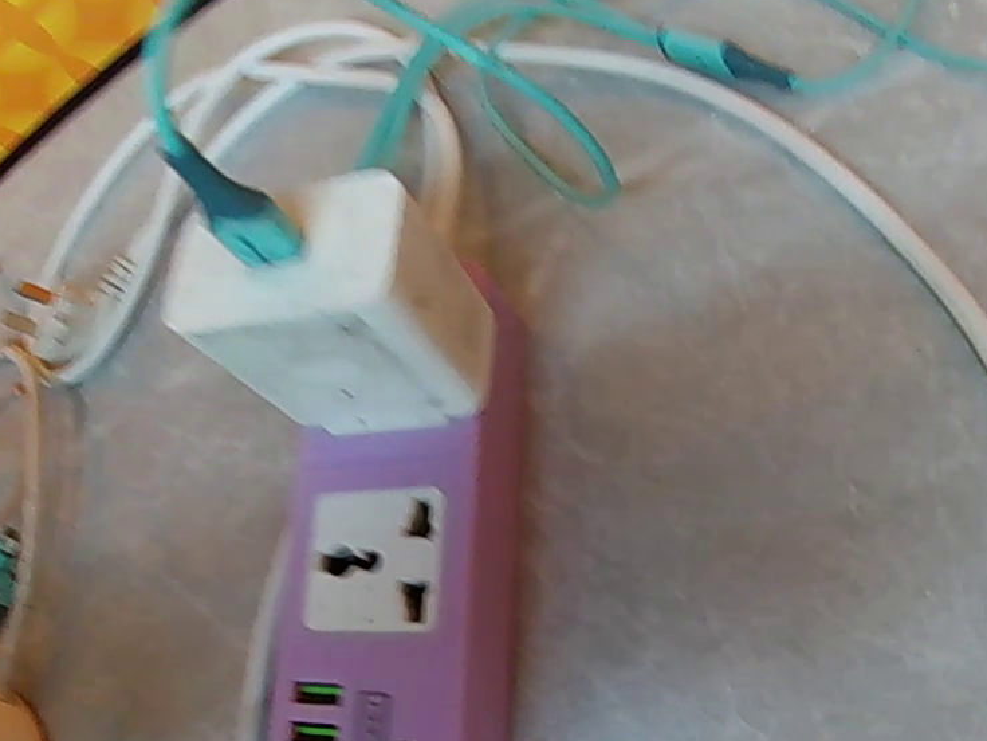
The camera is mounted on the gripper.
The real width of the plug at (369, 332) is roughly 59 mm.
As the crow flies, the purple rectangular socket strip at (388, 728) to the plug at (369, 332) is 85 mm.
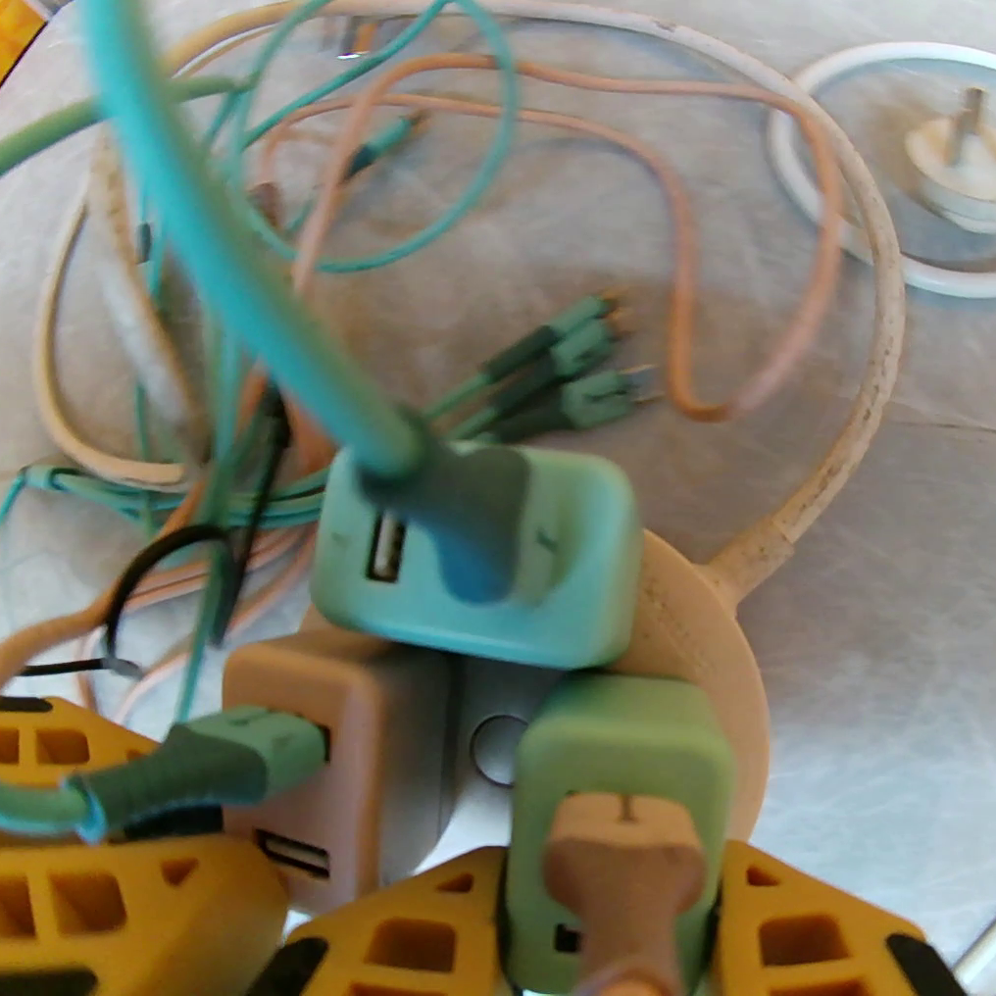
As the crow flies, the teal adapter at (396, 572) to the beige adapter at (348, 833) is 36 mm.
